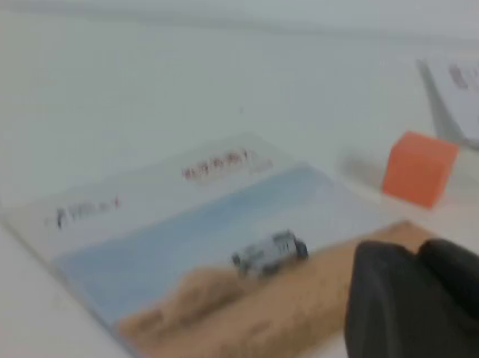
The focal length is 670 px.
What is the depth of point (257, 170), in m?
0.472
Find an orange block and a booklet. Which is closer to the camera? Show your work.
Orange block: pixel (421, 161), depth: about 44.7 cm
Booklet: pixel (211, 255), depth: about 38.4 cm
Comparison: 38.4 < 44.7
Closer to the camera: booklet
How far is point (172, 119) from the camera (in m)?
0.530
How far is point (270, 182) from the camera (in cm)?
46.0
